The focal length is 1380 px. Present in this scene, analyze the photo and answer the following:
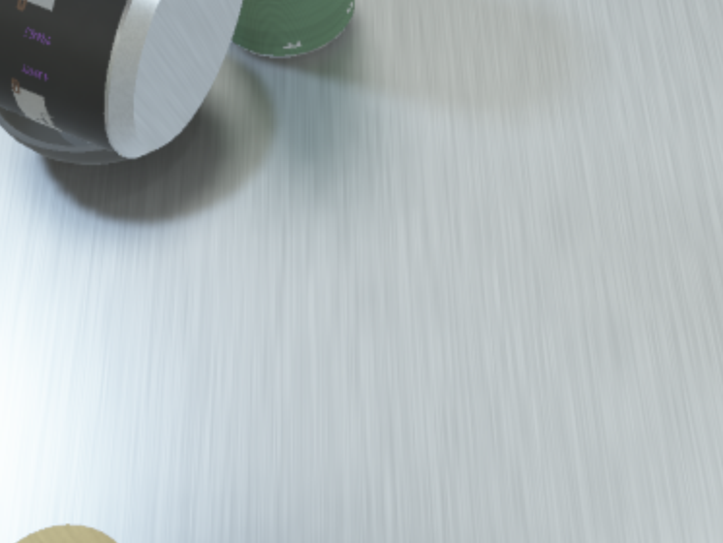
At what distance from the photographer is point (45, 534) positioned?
0.271 metres

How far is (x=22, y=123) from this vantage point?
61.6cm

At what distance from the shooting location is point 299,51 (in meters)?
0.639

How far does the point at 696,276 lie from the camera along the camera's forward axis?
0.562 metres

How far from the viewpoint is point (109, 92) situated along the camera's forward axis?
0.988 feet
